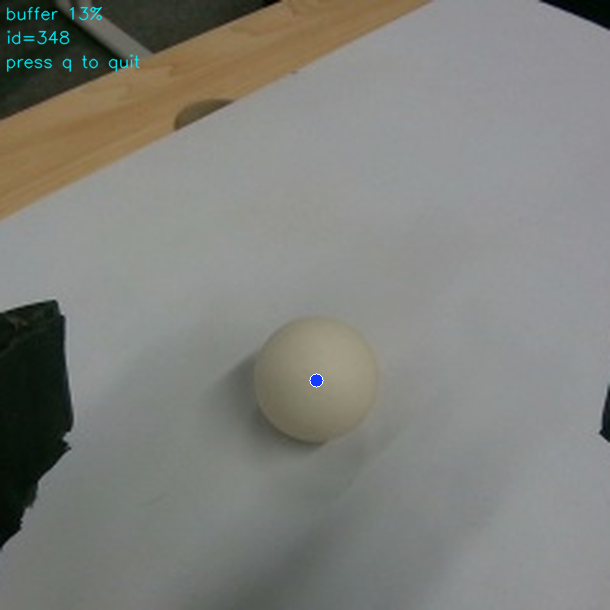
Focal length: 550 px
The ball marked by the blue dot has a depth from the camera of 16.4 centimetres.
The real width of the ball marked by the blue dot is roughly 4.0 centimetres.
